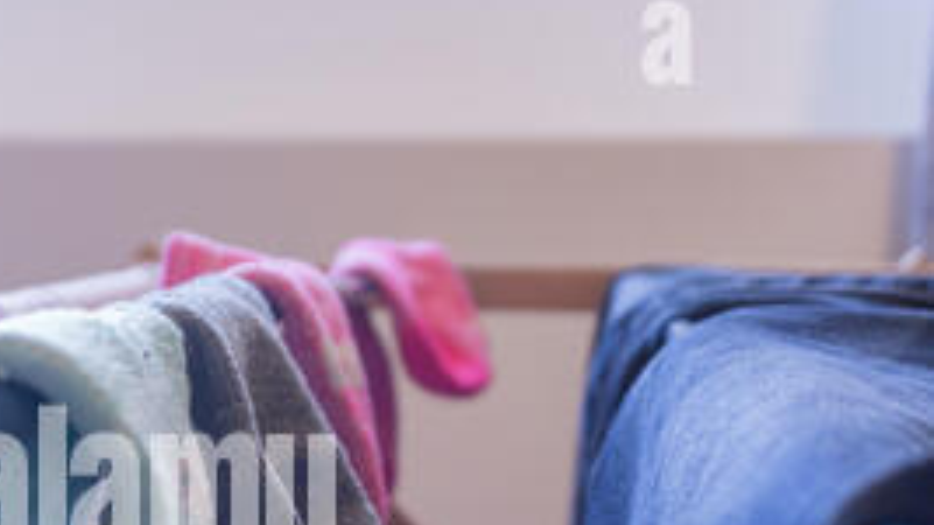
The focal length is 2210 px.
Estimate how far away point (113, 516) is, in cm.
51.0
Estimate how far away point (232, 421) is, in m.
0.61
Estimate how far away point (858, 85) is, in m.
1.53
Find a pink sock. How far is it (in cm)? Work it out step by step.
Position in the image: (421, 309)
Endpoints: (369, 239), (480, 390)
Span in the image = sqrt((480 - 369)^2 + (390 - 239)^2) = 187 px
True span: about 9.3 cm
Depth = focal length * true span / span in the image = 2210 * 9.3 / 187 = 109.9 cm
